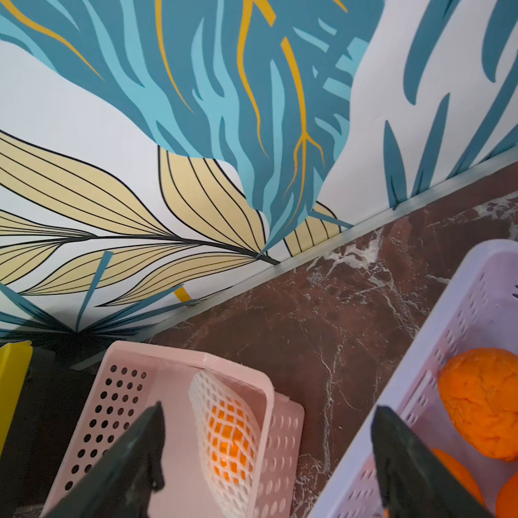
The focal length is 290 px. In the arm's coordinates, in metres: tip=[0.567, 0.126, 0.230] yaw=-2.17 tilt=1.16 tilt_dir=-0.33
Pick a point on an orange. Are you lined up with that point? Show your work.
Orange: pixel (497, 396)
Spot straight below the gripper: (396, 458)
Offset right in the picture ≈ 0.077 m
Offset up in the picture ≈ 0.025 m
Picture right, in the arm's axes = (cos(yaw), sin(yaw)) = (cos(-2.17), sin(-2.17)) = (-0.564, -0.826)
Picture up, in the arm's axes = (-sin(yaw), cos(yaw)) = (0.826, -0.564)
Move = offset right · picture right + offset up · picture up = 0.077 · (-0.564, -0.826) + 0.025 · (0.826, -0.564) = (-0.023, -0.078) m
New position = tip + move = (0.567, 0.126) + (-0.023, -0.078) = (0.544, 0.048) m
Distance to move = √((-0.023)² + (-0.078)²) = 0.081 m
Lined up (within 0.02 m)? 0.081 ≥ 0.02, so no
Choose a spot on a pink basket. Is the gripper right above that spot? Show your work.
Pink basket: pixel (143, 374)
Spot straight below the gripper: (396, 458)
Offset right in the picture ≈ -0.309 m
Offset up in the picture ≈ 0.095 m
Picture right, in the arm's axes = (cos(yaw), sin(yaw)) = (cos(-2.17), sin(-2.17)) = (-0.564, -0.826)
Picture up, in the arm's axes = (-sin(yaw), cos(yaw)) = (0.826, -0.564)
Move = offset right · picture right + offset up · picture up = -0.309 · (-0.564, -0.826) + 0.095 · (0.826, -0.564) = (0.253, 0.202) m
New position = tip + move = (0.567, 0.126) + (0.253, 0.202) = (0.820, 0.328) m
Distance to move = √(0.253² + 0.202²) = 0.324 m
Lined up (within 0.02 m)? 0.324 ≥ 0.02, so no
